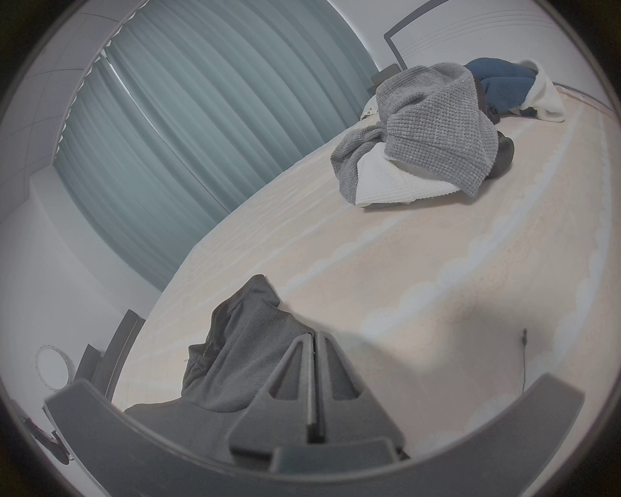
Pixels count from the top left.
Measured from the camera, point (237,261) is 33 centimeters away.
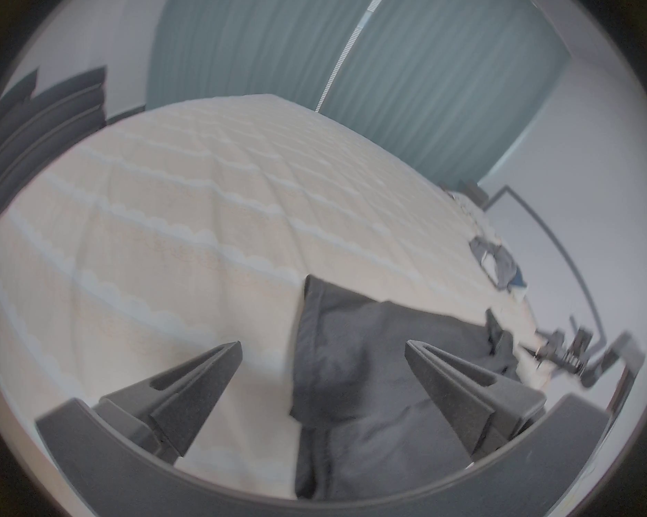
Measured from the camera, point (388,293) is 22 centimeters away.
